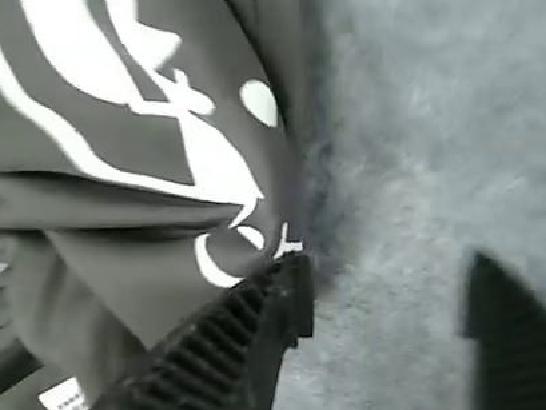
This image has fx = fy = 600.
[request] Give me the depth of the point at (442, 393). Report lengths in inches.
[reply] Close to 8.3 inches.
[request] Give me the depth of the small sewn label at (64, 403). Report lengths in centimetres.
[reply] Approximately 19.5 centimetres.
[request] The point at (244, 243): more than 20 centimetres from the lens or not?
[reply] no
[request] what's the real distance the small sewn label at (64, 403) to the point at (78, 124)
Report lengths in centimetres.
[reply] They're about 9.0 centimetres apart.
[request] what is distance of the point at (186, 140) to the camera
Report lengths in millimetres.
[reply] About 159 millimetres.
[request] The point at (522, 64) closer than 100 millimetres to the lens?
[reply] no
